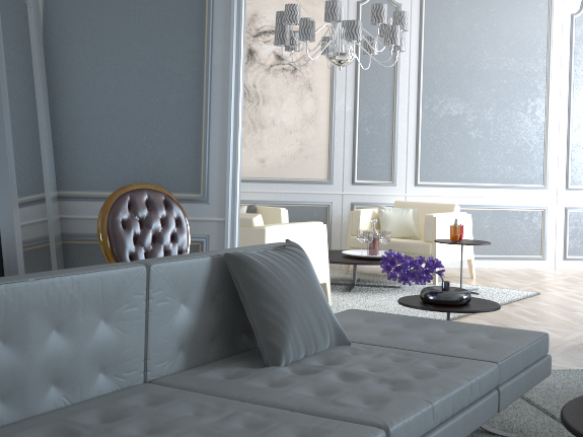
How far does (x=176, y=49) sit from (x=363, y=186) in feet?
13.6

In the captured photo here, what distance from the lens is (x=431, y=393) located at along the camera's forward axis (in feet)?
7.68

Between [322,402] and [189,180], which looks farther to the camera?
[189,180]

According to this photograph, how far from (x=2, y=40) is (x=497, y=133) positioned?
20.2 feet

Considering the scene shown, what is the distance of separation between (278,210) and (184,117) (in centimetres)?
318

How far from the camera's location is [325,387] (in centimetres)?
235

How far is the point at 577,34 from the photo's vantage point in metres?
8.35

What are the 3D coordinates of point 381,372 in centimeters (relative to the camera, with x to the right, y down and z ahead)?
(25, 43, 254)

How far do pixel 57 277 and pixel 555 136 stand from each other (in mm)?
7040

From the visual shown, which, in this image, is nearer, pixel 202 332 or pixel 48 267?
pixel 202 332

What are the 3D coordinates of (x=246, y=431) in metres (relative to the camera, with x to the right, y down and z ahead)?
(-0.10, 0.46, 1.97)

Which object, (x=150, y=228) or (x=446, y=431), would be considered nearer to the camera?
(x=446, y=431)

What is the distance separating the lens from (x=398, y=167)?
8.16 metres

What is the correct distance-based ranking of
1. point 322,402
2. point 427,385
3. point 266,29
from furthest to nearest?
point 266,29 → point 427,385 → point 322,402

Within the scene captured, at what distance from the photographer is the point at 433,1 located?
8.10 m

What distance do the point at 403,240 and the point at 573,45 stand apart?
2763mm

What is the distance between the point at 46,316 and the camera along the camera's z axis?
2064 millimetres

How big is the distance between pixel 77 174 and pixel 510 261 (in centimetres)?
525

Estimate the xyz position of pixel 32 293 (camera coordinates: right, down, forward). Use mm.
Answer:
(-577, 166, 2020)

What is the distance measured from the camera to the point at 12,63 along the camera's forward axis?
3075mm

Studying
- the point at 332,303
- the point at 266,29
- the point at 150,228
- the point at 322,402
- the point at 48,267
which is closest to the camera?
the point at 322,402

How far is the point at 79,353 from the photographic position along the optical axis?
216 cm

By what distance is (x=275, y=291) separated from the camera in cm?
263
